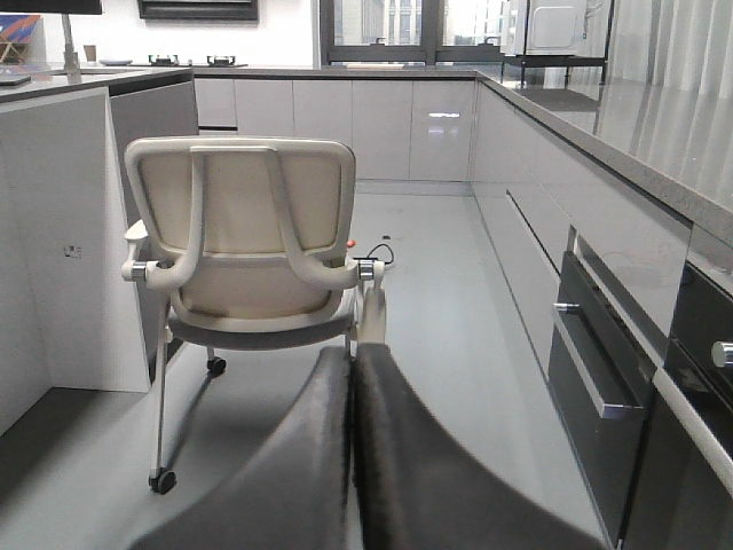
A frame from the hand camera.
[request] Estimate the distance from the camera to the spot at pixel <234, 55>.
[reply] 4.07 m from the camera.
[request] The spot at pixel <158, 198> and the spot at pixel <617, 34>: distance?
[reply] ~2.48 m
[request] Hey, which is nearer the camera, the spot at pixel <158, 198> or the spot at pixel <447, 256>?
[reply] The spot at pixel <158, 198> is nearer.
[request] Report the point-to-point distance between the spot at pixel <123, 461> and the spot at pixel <503, 338>.
[reply] 1.25 m or so.
[request] Estimate depth: the spot at pixel <123, 461>.
[reply] Depth: 1.44 m.
[request] Give me the direct distance from the spot at pixel <234, 55> to the spot at pixel <33, 183>.
[reply] Approximately 2.83 m.
[request] Find the depth of the spot at pixel <617, 34>.
[reply] Depth: 2.71 m.
[request] What distance is the spot at pixel <503, 338> from the camera at?
[reply] 1.98 m.
